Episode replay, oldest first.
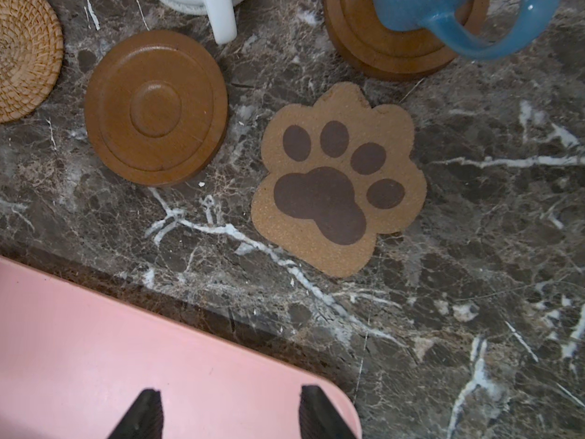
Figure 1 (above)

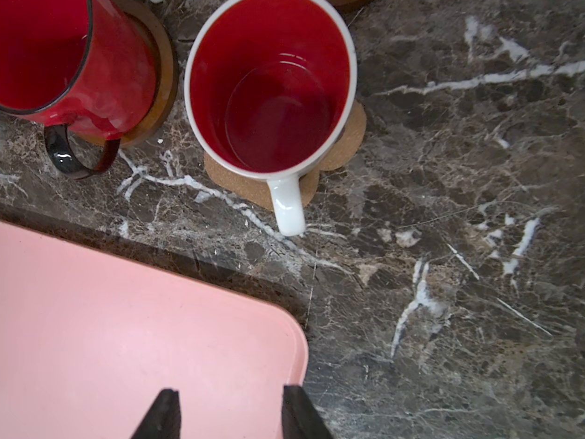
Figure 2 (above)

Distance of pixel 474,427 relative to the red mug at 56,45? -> 15.9 inches
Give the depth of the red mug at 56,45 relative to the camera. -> 8.2 inches
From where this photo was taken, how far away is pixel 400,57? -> 9.4 inches
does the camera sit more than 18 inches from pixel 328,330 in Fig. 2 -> No
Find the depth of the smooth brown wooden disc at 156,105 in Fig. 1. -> 8.7 inches
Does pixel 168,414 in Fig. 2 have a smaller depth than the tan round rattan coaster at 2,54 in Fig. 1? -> Yes
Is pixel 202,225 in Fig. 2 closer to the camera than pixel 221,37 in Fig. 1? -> No
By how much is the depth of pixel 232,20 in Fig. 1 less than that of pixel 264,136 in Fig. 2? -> 1.5 inches
